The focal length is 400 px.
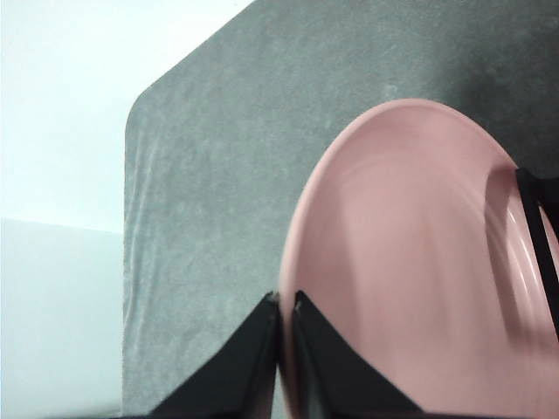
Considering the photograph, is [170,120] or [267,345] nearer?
[267,345]

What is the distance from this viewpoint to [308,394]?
0.305ft

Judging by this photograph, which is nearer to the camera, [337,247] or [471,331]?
[337,247]

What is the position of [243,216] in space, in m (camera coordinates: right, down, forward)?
(-0.049, 0.008, 0.448)

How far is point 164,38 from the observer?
547mm

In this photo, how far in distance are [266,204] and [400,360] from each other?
28.5 cm

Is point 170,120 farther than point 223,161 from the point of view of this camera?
Yes

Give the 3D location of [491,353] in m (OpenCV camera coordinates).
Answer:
(0.097, 0.068, 0.189)

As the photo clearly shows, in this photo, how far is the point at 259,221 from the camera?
429 millimetres

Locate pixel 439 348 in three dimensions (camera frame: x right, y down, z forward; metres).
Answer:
(0.067, 0.061, 0.174)

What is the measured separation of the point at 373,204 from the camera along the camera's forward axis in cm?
15.9

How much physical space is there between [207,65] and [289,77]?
0.17m

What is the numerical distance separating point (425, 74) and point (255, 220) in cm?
22.0

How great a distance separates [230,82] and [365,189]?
399 mm

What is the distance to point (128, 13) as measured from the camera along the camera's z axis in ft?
1.65

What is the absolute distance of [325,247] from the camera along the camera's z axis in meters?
0.13

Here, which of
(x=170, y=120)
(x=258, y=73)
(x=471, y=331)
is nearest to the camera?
(x=471, y=331)

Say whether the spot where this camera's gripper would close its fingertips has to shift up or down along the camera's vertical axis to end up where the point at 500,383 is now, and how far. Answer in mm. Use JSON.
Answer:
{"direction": "down", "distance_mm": 51}

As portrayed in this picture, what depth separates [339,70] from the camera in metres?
0.39

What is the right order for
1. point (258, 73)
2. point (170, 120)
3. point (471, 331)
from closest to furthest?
point (471, 331) → point (258, 73) → point (170, 120)

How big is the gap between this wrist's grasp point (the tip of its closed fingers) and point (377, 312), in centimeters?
4.5

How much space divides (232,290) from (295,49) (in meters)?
0.28

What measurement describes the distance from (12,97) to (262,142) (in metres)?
0.45

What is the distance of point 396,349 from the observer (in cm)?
15.8

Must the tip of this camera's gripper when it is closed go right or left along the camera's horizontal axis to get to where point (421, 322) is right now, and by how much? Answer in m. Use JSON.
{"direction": "right", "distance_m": 0.057}

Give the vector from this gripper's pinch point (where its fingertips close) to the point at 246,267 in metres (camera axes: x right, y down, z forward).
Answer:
(-0.044, 0.033, 0.307)

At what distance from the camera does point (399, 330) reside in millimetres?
160
